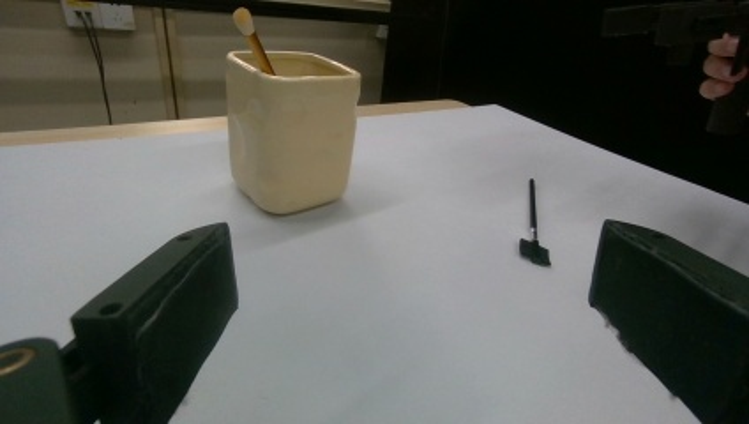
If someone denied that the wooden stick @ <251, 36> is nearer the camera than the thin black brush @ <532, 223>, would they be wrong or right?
wrong
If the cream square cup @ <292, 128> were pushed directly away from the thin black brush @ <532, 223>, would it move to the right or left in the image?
left
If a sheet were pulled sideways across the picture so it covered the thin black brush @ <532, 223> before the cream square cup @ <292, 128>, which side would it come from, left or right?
right
